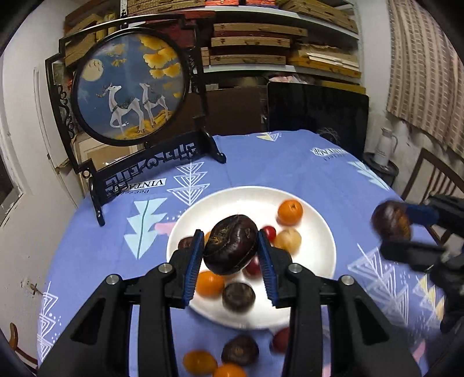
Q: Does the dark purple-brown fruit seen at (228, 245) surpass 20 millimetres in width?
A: yes
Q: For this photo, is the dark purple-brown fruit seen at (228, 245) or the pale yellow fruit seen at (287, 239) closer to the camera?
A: Going with the dark purple-brown fruit.
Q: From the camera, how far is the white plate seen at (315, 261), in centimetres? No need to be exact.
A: About 23 centimetres from the camera.
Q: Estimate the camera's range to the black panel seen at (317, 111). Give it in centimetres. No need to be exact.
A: I'd estimate 108 centimetres.
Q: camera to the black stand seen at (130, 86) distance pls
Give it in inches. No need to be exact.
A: I'd say 13 inches.
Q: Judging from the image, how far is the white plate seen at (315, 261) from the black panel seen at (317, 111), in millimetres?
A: About 1196 millimetres, straight-line.
